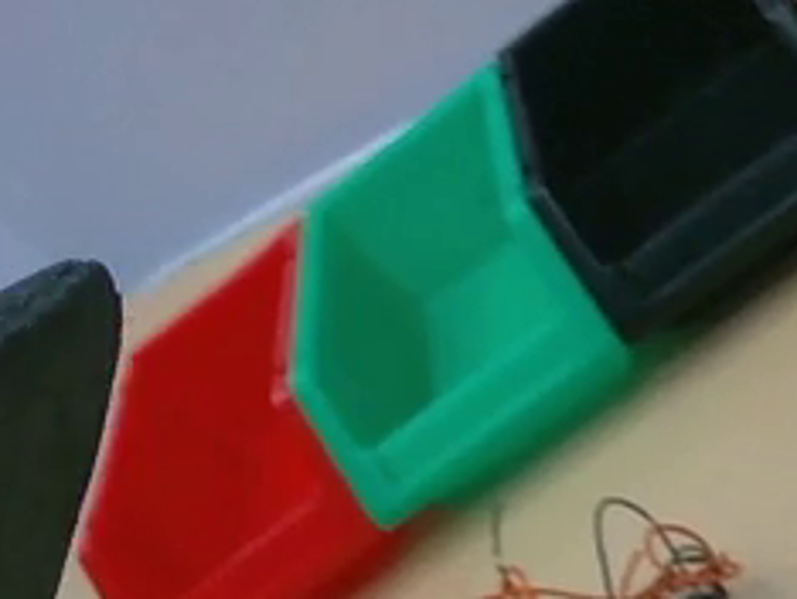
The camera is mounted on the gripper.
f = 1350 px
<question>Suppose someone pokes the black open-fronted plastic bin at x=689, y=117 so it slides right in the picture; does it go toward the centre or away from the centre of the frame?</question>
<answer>away from the centre</answer>
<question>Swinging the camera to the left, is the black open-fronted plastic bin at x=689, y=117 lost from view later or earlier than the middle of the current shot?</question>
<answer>earlier</answer>
